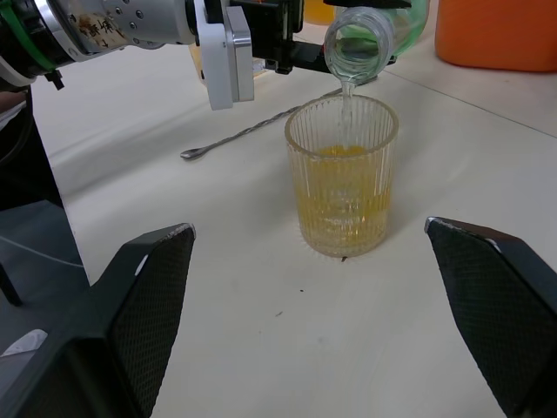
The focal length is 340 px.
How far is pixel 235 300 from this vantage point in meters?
0.232

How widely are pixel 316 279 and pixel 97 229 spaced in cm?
20.3

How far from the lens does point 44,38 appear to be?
9.71 inches

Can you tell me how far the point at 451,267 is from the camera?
3.60 inches

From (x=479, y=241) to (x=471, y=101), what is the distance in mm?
335

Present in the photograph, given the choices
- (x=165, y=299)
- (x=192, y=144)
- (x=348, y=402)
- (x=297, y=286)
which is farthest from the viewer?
(x=192, y=144)

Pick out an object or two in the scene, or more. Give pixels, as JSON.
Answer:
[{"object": "yellow liquid", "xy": [341, 195]}]

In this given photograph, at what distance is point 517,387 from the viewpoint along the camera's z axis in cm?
6.7

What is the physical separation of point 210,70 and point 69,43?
0.132 m

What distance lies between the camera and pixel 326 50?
0.675ft

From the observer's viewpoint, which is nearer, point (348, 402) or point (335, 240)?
point (348, 402)

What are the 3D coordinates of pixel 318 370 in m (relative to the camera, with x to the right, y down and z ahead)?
(0.023, 0.093, 0.192)

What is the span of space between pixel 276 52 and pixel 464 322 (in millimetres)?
224

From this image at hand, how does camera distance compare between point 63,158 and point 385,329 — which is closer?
point 385,329

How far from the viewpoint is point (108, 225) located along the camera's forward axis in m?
0.305

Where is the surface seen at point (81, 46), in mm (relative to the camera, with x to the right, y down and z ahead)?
(-149, -122, 258)

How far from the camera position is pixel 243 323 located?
0.722 feet

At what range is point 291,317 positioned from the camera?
219mm
